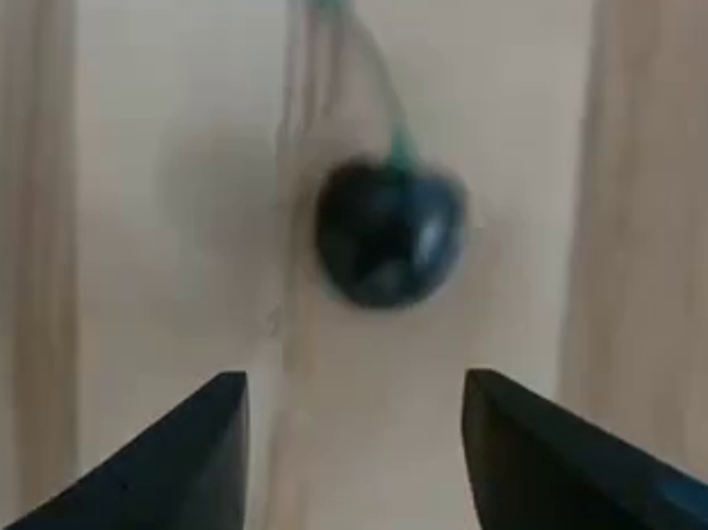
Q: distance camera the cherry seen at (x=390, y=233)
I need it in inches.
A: 4.5
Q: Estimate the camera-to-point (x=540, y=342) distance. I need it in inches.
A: 5.1
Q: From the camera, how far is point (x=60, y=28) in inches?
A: 4.7
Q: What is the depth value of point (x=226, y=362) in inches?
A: 5.1
